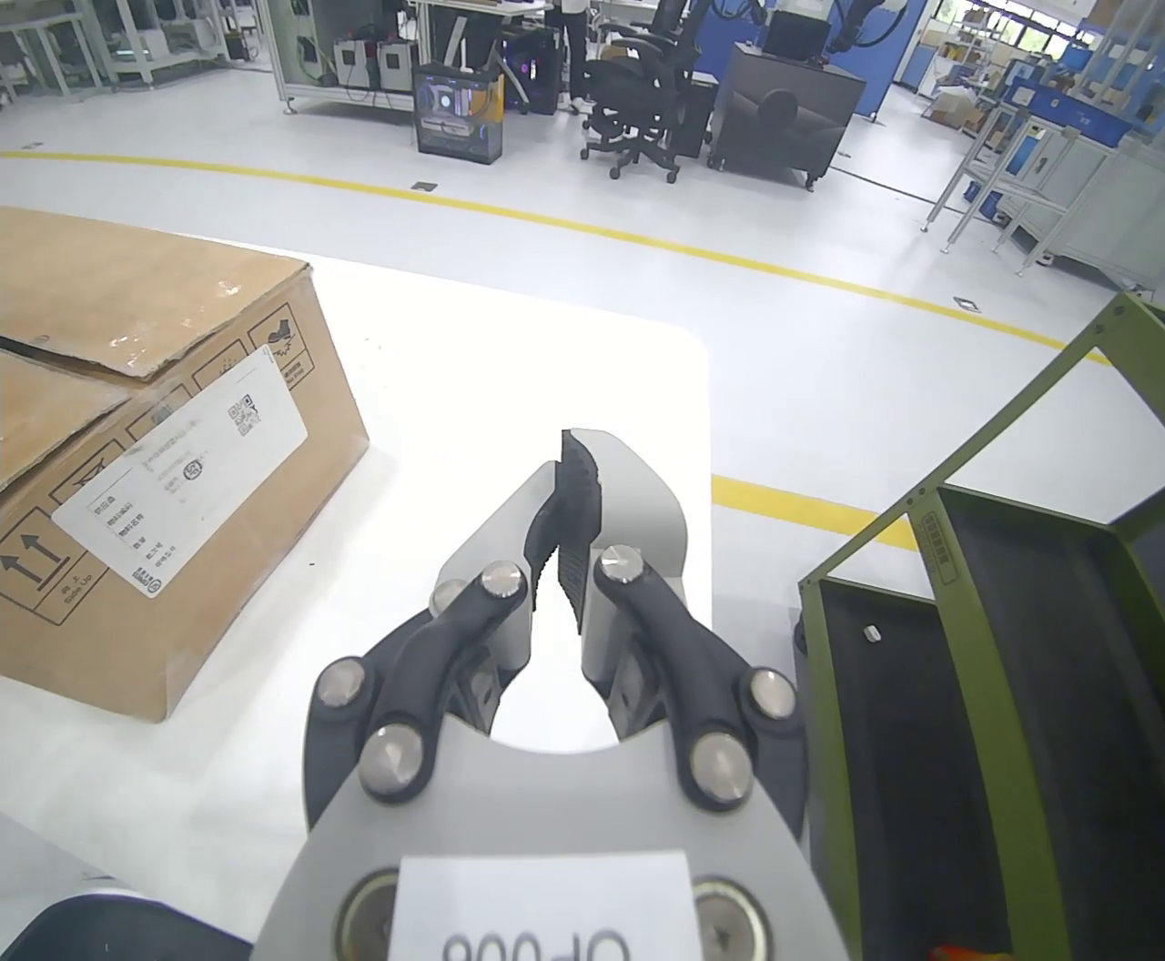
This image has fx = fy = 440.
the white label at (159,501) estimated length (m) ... 0.13
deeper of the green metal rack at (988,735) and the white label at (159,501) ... green metal rack
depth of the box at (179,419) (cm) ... 21
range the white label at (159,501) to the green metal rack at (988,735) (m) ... 0.79
